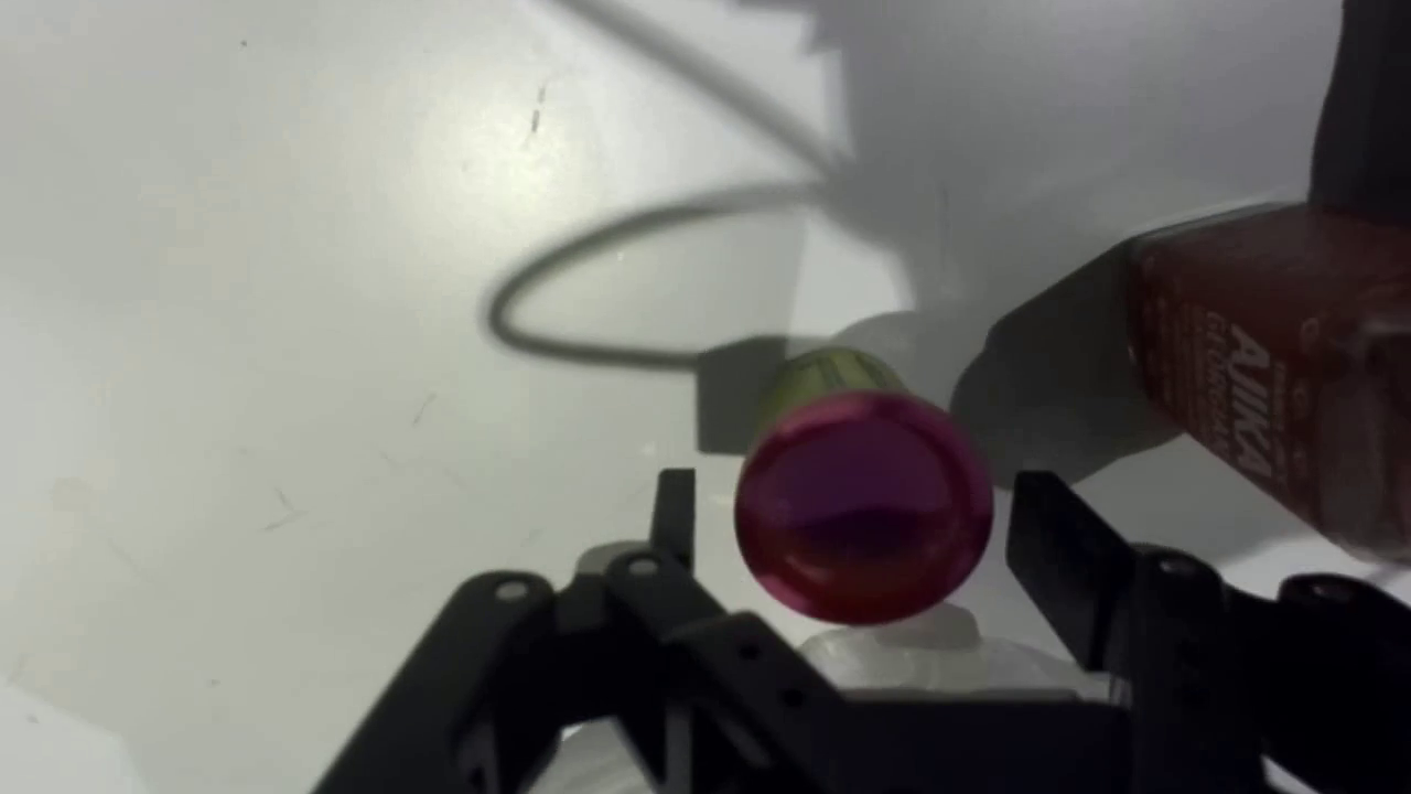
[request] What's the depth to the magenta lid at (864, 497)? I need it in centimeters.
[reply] Approx. 16 cm.
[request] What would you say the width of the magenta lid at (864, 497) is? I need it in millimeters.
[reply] Approx. 51 mm.
